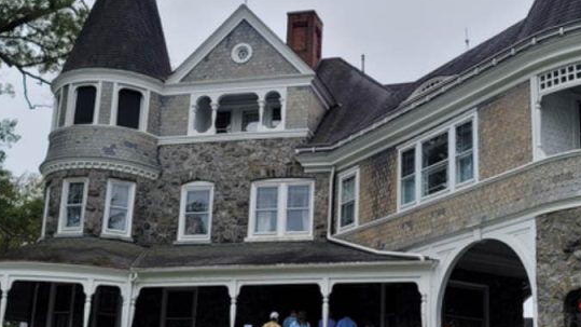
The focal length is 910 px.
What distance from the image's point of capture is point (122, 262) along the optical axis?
22578mm

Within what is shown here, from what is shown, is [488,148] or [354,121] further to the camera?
[354,121]

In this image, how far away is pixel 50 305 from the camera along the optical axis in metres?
24.5

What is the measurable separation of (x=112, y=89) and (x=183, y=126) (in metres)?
2.25

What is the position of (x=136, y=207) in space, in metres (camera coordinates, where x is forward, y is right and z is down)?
(25.35, -4.26, 1.22)

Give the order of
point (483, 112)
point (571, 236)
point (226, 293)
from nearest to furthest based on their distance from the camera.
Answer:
point (571, 236)
point (483, 112)
point (226, 293)

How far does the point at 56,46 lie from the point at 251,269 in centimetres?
1216

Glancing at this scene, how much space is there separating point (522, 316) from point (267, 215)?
7180mm

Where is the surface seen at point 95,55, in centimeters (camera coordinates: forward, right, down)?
(2615, -555, -307)

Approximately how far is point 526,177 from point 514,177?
1.22ft

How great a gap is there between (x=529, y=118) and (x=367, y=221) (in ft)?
21.5

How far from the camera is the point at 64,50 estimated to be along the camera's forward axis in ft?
96.5

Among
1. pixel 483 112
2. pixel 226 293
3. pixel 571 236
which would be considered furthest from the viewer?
pixel 226 293

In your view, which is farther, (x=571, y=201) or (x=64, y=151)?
(x=64, y=151)

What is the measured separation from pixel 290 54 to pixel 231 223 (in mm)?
5084

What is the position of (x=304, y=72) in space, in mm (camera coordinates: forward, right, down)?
(25582, 396, -2539)

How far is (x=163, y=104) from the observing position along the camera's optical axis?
26.6 metres

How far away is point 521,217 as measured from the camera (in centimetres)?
1660

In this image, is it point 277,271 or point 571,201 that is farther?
point 277,271

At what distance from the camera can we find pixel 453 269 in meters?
20.6

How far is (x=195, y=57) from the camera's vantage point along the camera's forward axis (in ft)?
87.4

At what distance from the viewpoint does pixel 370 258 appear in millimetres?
20421

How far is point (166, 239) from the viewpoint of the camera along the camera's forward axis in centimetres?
2542
